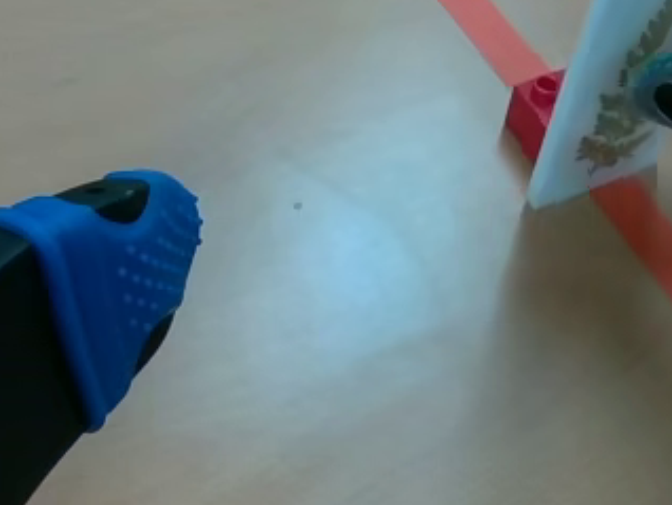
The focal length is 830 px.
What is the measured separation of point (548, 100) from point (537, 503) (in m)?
0.124

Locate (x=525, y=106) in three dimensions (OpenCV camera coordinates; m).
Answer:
(0.062, -0.048, 0.265)

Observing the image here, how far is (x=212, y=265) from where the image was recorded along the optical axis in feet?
0.811

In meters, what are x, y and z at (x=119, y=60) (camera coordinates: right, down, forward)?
(-0.070, -0.064, 0.281)

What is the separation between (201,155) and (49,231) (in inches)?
7.01

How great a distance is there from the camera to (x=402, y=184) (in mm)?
264

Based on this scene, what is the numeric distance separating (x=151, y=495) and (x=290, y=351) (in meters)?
0.049

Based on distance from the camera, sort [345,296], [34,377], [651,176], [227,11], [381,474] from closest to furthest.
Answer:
[34,377]
[381,474]
[345,296]
[651,176]
[227,11]

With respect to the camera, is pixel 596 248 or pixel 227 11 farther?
pixel 227 11

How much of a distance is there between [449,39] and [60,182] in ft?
0.455

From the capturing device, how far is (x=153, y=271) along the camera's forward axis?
4.17 inches

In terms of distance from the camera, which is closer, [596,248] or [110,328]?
[110,328]

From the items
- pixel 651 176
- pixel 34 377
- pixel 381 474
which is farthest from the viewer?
pixel 651 176

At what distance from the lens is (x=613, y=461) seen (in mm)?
225

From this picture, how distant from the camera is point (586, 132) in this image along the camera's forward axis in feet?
0.767

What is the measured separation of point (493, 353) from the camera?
23.8cm

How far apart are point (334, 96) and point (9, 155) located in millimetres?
100

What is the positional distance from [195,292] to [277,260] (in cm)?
2.5

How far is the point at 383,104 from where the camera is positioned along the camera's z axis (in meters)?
0.279

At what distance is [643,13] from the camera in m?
0.198

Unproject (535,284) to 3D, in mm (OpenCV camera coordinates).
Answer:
(61, 10, 250)

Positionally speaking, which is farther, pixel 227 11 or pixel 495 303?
pixel 227 11

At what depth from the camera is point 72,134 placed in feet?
0.872
